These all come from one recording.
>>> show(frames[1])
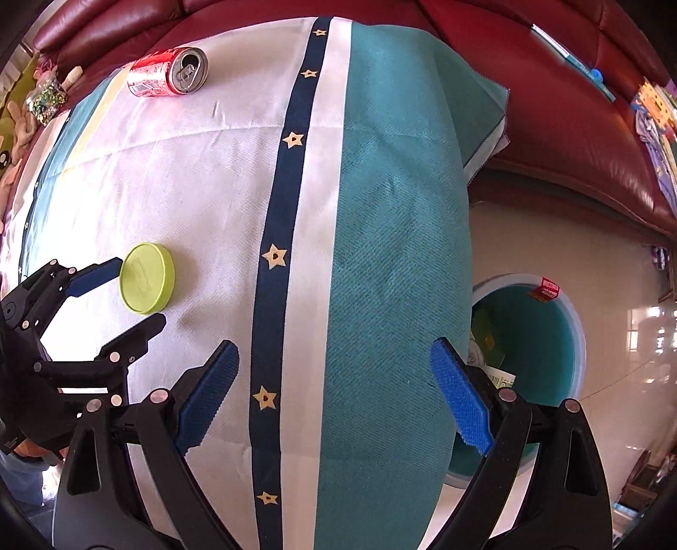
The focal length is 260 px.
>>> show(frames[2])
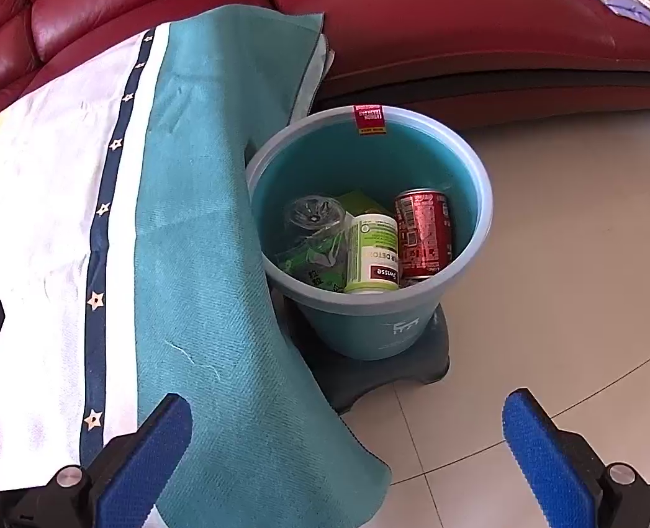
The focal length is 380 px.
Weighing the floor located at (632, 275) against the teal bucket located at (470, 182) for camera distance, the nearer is the teal bucket.
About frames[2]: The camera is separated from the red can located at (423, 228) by 38 centimetres.
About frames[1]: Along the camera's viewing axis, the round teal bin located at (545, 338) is 24 centimetres out.
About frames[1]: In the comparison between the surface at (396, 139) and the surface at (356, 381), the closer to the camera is the surface at (356, 381).
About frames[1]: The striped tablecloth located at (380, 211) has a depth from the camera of 16 centimetres.
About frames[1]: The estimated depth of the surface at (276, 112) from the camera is 18 centimetres.
